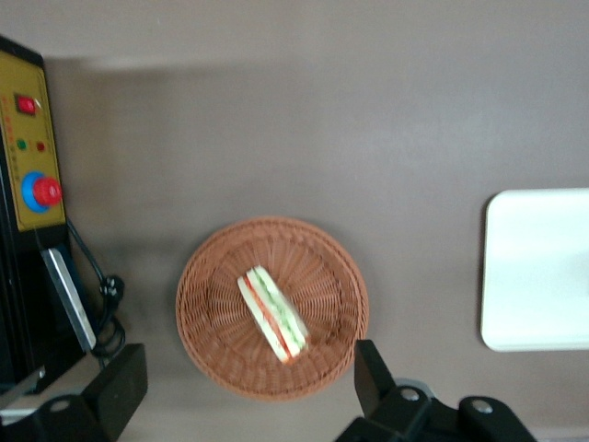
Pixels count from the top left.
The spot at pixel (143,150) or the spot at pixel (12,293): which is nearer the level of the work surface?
It's the spot at pixel (143,150).

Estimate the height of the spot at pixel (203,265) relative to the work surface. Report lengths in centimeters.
It's 3.5 cm up.

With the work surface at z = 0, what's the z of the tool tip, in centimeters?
I'd estimate 40.8 cm.

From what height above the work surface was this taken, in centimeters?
It's 56.2 cm up.

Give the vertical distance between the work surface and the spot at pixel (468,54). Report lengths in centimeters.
Its height is 0.0 cm.

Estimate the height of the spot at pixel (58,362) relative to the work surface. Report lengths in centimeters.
Its height is 10.3 cm.

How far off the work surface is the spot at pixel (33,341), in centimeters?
It's 14.1 cm up.

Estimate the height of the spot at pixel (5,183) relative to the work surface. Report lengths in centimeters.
Its height is 14.1 cm.

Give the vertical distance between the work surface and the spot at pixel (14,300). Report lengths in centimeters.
Its height is 15.5 cm.

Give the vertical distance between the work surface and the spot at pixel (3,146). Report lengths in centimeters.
It's 13.4 cm up.

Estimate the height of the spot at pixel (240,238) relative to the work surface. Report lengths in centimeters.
It's 2.9 cm up.

